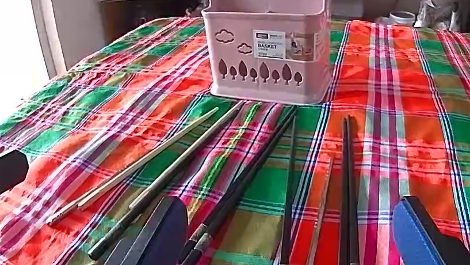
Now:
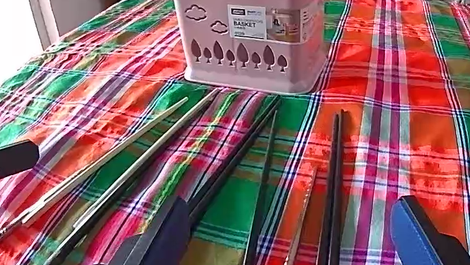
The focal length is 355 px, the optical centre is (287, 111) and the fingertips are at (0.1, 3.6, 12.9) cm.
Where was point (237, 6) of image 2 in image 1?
[262, 31]
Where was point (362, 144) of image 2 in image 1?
[367, 139]
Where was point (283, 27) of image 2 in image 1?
[300, 49]
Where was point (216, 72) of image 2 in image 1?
[239, 87]
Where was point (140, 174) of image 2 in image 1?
[184, 166]
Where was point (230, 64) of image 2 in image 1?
[253, 80]
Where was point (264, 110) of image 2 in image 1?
[285, 116]
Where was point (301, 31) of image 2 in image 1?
[314, 52]
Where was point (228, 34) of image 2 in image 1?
[252, 54]
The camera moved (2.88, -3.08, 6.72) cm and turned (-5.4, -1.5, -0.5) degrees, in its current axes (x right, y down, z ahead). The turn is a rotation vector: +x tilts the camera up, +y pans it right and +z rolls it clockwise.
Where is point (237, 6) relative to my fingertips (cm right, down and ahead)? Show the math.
Match in image 1: (262, 31)
Lens distortion: small
Without the rotation = (262, 31) rotated by (5.4, 1.5, 0.5) degrees = (272, -5)
Disparity in x = 272 − 237 = 35 px
Pixels from centre = 272 − 287 = -15 px
Depth = (focal length × move right − pixels from centre × move ahead) ÷ disparity = (355 × 2.88 − (-15) × 6.72) ÷ 35 = (1022.4 − (-100.8)) ÷ 35 = 1123.2 ÷ 35 = 32.1 cm
Right of the camera ≈ -4.6 cm
Down from the camera ≈ -9.8 cm
From the fingertips = (right, down, depth) − fingertips = (-4.6, -9.8, 32.1) − (0.1, 3.6, 12.9) = (-4.7, -13.4, 19.2) cm
Between the fingers? no
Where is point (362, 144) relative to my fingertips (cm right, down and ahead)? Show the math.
Match in image 1: (367, 139)
Lens distortion: small
Without the rotation = (367, 139) rotated by (5.4, 1.5, 0.5) degrees = (376, 106)
Disparity in y = 106 − 144 = -38 px
Pixels from centre = 106 − 111 = -5 px
Depth = (focal length × move down − pixels from centre × move ahead) ÷ disparity = (355 × (-3.08) − (-5) × 6.72) ÷ (-38) = (-1093.4 − (-33.6)) ÷ (-38) = -1059.8 ÷ (-38) = 27.9 cm
Right of the camera = (x − centre x) × depth ÷ focal length = (362 − 287) × 27.9 ÷ 355 = 5.9 cm
Down from the camera = (y − centre y) × depth ÷ focal length = (144 − 111) × 27.9 ÷ 355 = 2.6 cm
From the fingertips = (right, down, depth) − fingertips = (5.9, 2.6, 27.9) − (0.1, 3.6, 12.9) = (5.8, -1.0, 15.0) cm
Between the fingers? no
